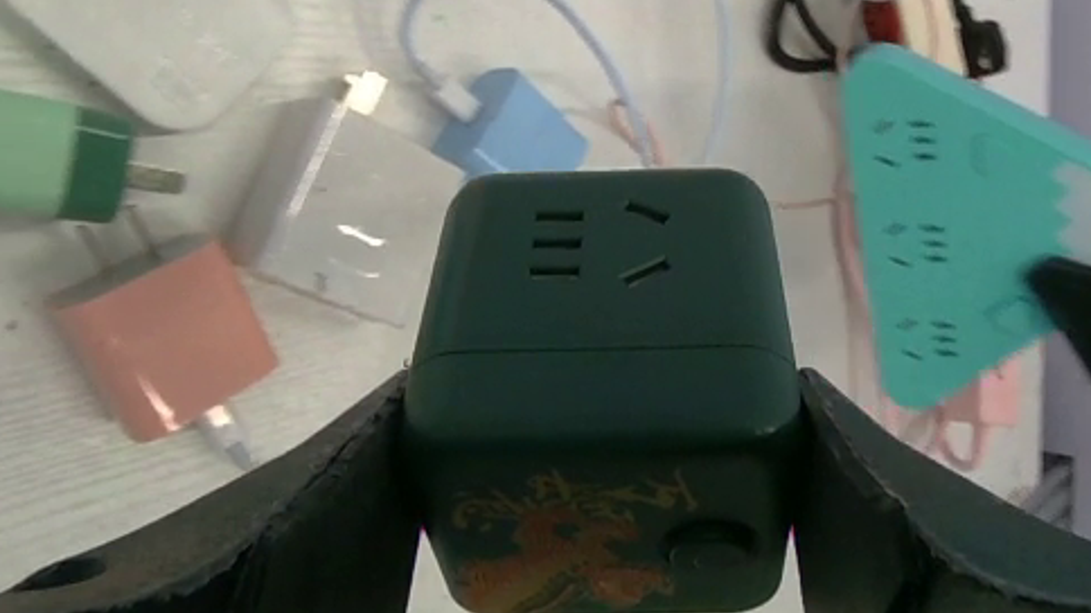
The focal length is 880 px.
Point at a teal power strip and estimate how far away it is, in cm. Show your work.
Location: (974, 190)
Opposite edges: (881, 48), (1050, 323)
Size in pixels = sqrt((1050 - 881)^2 + (323 - 48)^2) = 323 px
Physical size: about 12.4 cm
Distance = focal length * physical size / size in pixels = 880 * 12.4 / 323 = 33.8 cm
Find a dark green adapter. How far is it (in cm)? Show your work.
Location: (605, 427)
Opposite edges: (406, 397), (795, 388)
Size in pixels = sqrt((795 - 406)^2 + (397 - 388)^2) = 389 px
Physical size: about 5.2 cm
Distance = focal length * physical size / size in pixels = 880 * 5.2 / 389 = 11.8 cm
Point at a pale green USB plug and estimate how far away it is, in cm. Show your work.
Location: (7, 152)
Opposite edges: (41, 215), (60, 102)
Size in pixels = sqrt((60 - 41)^2 + (215 - 102)^2) = 115 px
Physical size: about 2.6 cm
Distance = focal length * physical size / size in pixels = 880 * 2.6 / 115 = 19.9 cm
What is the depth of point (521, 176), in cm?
15.2
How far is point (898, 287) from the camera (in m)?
0.353
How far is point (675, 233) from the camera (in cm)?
13.8
